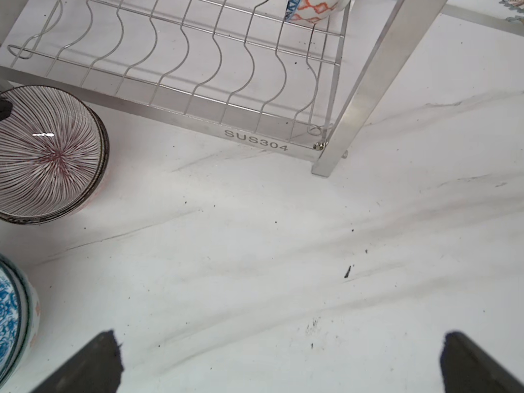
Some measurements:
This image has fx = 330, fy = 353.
> To put the dish rack near (137, 10) at the image centre by turning the camera, should the camera turn right or left?
Left
> Of the left or right border of the picture, which does the dish rack near (137, 10) sit nearer to?
Left
